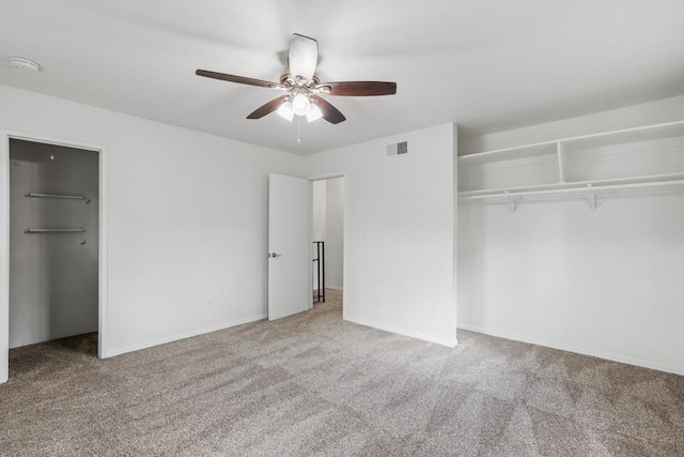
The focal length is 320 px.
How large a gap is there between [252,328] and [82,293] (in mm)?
2133

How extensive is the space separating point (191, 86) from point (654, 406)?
4312 mm

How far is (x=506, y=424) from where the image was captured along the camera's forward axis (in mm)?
2150

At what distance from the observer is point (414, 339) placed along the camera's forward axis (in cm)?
379

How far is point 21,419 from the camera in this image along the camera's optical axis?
85.8 inches

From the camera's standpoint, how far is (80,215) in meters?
4.05

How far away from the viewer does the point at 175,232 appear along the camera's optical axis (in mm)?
3742

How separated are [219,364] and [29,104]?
9.36 ft

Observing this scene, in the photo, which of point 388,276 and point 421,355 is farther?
point 388,276

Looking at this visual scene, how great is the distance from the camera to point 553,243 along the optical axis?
3508 mm

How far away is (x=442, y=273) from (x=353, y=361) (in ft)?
4.55

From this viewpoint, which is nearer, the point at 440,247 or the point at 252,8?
the point at 252,8

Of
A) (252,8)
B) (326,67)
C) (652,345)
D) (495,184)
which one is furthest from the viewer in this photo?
(495,184)

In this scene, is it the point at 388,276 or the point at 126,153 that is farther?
the point at 388,276

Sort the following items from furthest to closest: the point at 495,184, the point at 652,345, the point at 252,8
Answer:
the point at 495,184 > the point at 652,345 > the point at 252,8

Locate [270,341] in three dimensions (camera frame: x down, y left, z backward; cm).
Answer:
(129, 81, -368)

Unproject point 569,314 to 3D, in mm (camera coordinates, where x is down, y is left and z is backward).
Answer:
(901, -2393, -3412)

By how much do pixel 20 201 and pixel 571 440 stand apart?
5.48 meters

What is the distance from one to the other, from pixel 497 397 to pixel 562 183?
205 centimetres

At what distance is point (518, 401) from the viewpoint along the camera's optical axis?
95.3 inches

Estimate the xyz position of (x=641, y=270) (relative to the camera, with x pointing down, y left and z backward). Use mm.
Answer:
(392, -2819, -3045)

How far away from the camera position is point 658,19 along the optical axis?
1.85 metres

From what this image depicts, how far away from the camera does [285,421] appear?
2.17 m
